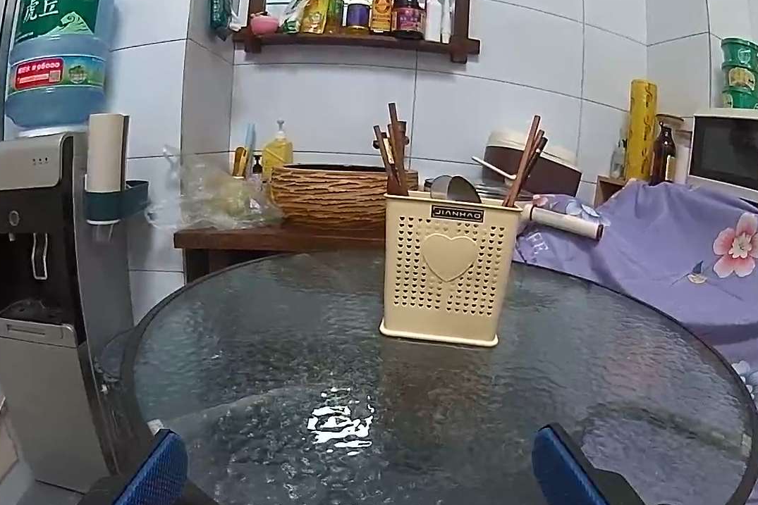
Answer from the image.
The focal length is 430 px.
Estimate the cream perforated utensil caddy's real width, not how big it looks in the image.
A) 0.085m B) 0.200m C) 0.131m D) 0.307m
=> C
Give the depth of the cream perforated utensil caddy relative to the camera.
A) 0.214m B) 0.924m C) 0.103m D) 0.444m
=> D
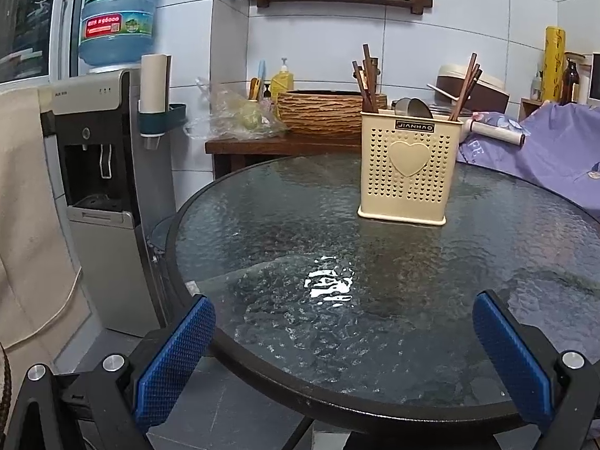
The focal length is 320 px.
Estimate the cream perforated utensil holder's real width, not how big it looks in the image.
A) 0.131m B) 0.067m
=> A
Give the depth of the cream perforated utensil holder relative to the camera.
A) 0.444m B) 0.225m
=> A
